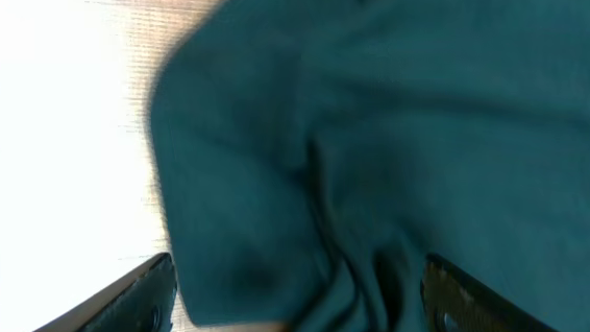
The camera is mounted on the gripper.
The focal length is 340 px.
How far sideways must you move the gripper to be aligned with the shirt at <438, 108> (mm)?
right 75
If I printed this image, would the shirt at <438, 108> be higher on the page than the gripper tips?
yes
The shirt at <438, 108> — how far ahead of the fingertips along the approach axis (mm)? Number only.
104
